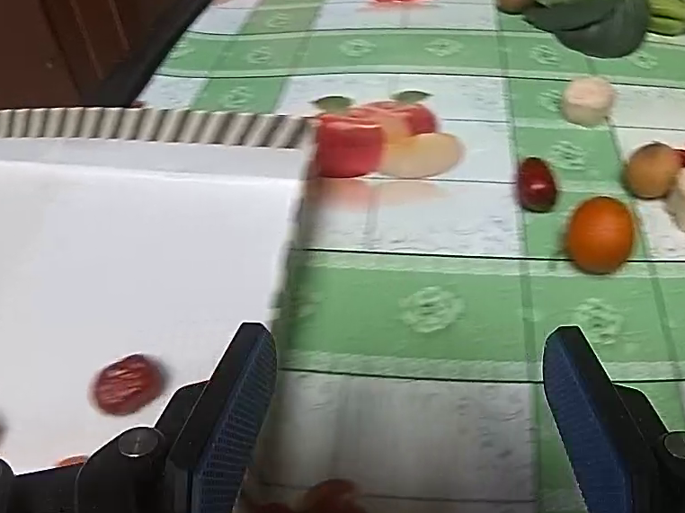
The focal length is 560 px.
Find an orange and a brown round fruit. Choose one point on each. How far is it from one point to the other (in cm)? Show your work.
Orange: at (601, 224), depth: about 21.6 cm
Brown round fruit: at (132, 382), depth: about 17.6 cm
Offset in the image plane: about 18.7 cm
Depth offset = 21.6 - 17.6 = 4.0 cm
Distance = sqrt(offset in the image plane^2 + depth offset^2) = sqrt(18.7^2 + 4.0^2) = 19.1 cm
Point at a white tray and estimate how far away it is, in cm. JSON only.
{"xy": [52, 244], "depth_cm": 23.2}
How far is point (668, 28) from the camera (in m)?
0.370
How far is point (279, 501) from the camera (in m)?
0.164
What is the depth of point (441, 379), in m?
0.197
